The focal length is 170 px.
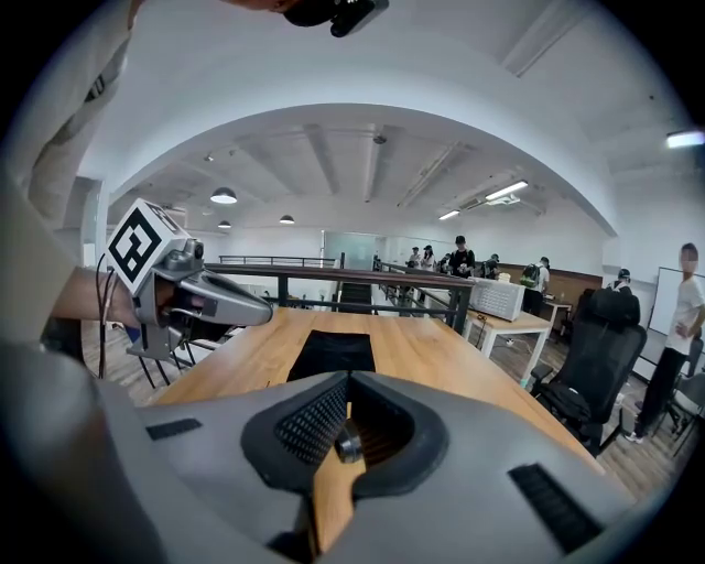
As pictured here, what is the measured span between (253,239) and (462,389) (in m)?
6.797

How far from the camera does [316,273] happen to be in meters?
1.031

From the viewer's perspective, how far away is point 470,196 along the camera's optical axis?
12.373 feet

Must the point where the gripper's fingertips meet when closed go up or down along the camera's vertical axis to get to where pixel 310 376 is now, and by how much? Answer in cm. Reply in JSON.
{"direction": "down", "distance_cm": 18.2}

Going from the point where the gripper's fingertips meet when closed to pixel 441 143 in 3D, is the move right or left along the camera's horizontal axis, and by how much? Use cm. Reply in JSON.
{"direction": "right", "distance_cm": 166.9}

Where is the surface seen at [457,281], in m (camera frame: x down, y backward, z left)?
(-0.045, -1.012, -0.715)

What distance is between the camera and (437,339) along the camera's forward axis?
68.1cm

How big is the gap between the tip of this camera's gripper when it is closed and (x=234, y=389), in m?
0.410

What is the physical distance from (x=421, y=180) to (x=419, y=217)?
1.948 meters

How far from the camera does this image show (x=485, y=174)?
2.696 m

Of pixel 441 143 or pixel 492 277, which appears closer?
pixel 441 143

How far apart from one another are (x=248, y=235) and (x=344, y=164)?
4.247m

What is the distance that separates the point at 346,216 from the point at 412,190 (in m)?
2.312

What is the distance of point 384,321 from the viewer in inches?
34.57

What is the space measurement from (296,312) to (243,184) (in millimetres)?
5447

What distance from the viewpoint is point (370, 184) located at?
434.0cm

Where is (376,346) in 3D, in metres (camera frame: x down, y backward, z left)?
(0.224, -0.615, -0.093)

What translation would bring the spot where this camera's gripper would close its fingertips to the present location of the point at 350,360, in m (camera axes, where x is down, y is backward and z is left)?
(0.173, -0.385, -0.003)

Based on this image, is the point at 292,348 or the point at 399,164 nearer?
the point at 292,348

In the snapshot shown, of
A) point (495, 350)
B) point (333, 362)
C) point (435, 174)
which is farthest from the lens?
point (435, 174)

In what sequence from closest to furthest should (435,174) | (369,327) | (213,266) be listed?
(369,327)
(213,266)
(435,174)

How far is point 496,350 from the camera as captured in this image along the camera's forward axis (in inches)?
78.71

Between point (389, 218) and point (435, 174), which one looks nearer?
point (435, 174)

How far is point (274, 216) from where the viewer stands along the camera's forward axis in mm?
5361

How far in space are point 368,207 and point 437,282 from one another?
5.171 metres

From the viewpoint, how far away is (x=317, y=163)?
350.9cm

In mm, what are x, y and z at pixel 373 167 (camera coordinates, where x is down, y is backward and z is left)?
(-2919, -3499, -534)
